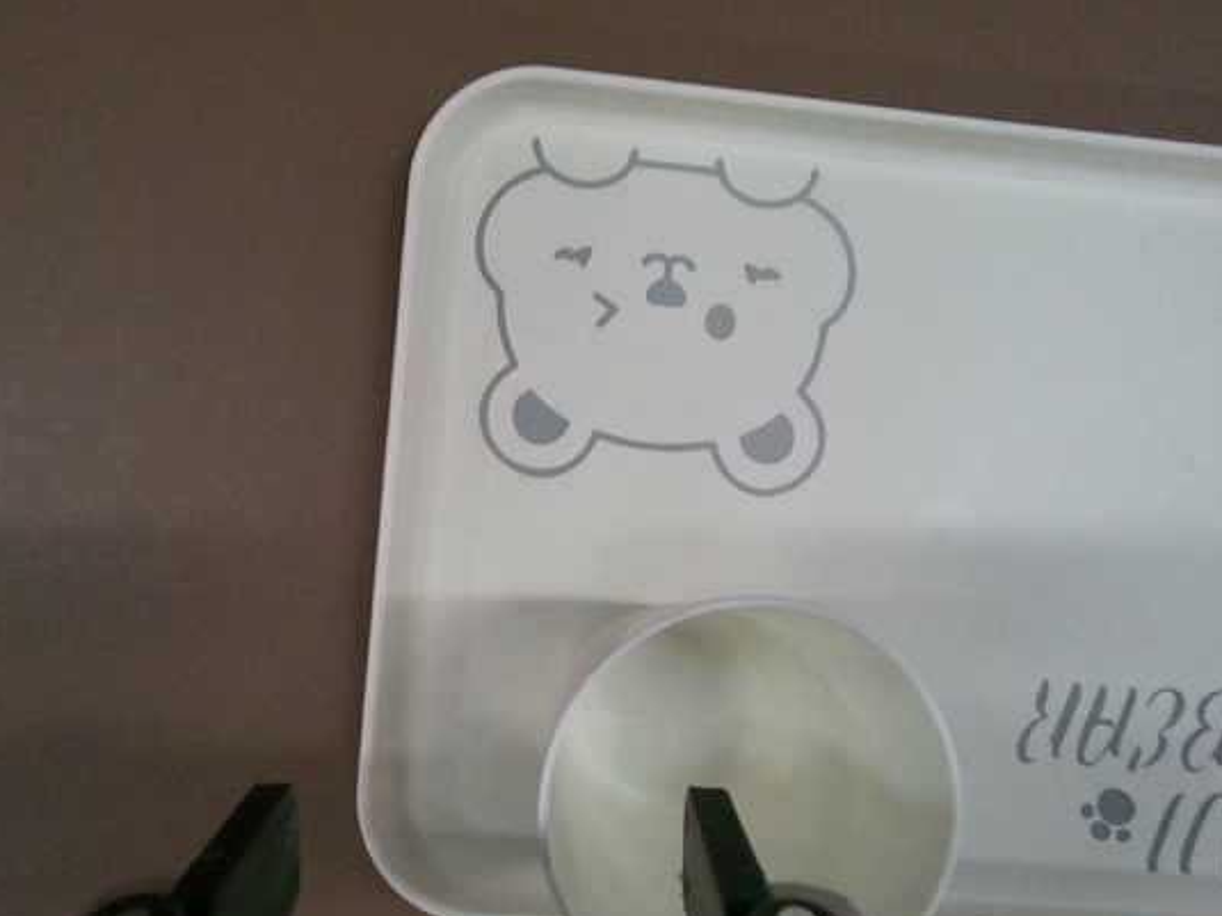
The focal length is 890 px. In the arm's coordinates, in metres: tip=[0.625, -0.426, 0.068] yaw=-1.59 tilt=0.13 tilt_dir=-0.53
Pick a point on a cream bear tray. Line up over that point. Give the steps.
Cream bear tray: pixel (914, 373)
Where the gripper would land: (488, 761)
Offset right in the picture ≈ 0.119 m
Offset up in the picture ≈ 0.103 m
Picture right, in the arm's axes = (cos(yaw), sin(yaw)) = (cos(-1.59), sin(-1.59)) = (-0.019, -1.000)
Picture up, in the arm's axes = (-sin(yaw), cos(yaw)) = (1.000, -0.019)
Move = offset right × picture right + offset up × picture up = 0.119 × (-0.019, -1.000) + 0.103 × (1.000, -0.019) = (0.101, -0.121) m
Goal = tip + move = (0.625, -0.426) + (0.101, -0.121) = (0.726, -0.547) m
Distance to move = √(0.101² + (-0.121)²) = 0.158 m
Lined up before the move (within 0.02 m)? 0.158 ≥ 0.02, so no
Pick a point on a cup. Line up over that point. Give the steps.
Cup: pixel (757, 697)
Where the gripper would land: (488, 761)
Offset right in the picture ≈ 0.073 m
Offset up in the picture ≈ 0.015 m
Picture right, in the arm's axes = (cos(yaw), sin(yaw)) = (cos(-1.59), sin(-1.59)) = (-0.019, -1.000)
Picture up, in the arm's axes = (-sin(yaw), cos(yaw)) = (1.000, -0.019)
Move = offset right × picture right + offset up × picture up = 0.073 × (-0.019, -1.000) + 0.015 × (1.000, -0.019) = (0.014, -0.073) m
Goal = tip + move = (0.625, -0.426) + (0.014, -0.073) = (0.639, -0.499) m
Distance to move = √(0.014² + (-0.073)²) = 0.074 m
Lined up before the move (within 0.02 m)? 0.074 ≥ 0.02, so no
